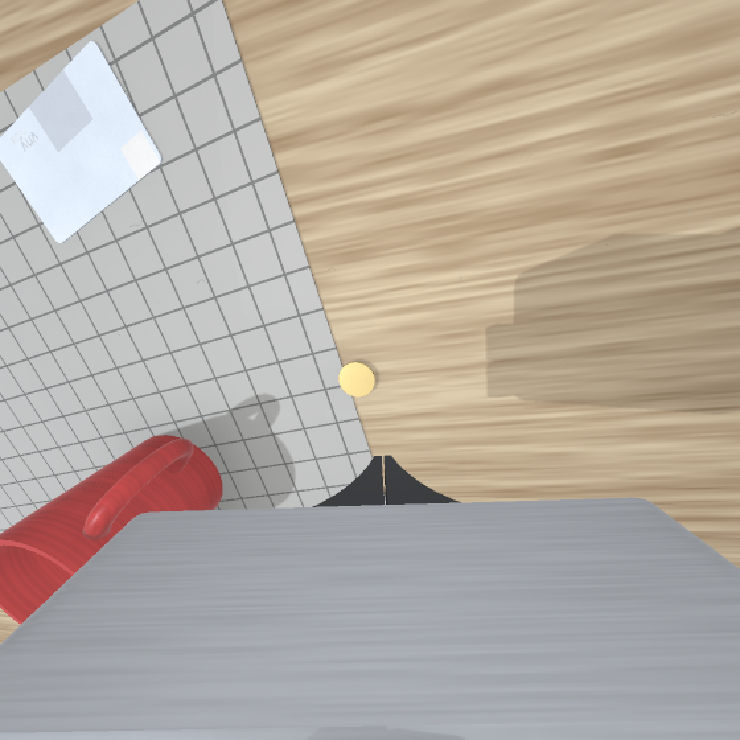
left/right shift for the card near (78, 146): left by 152 mm
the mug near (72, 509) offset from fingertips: left by 148 mm / down by 34 mm / forward by 23 mm
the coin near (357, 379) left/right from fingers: left by 12 mm
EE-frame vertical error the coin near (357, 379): up by 20 mm
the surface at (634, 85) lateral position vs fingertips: right by 94 mm
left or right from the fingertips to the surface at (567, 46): right
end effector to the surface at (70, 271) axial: 86 mm
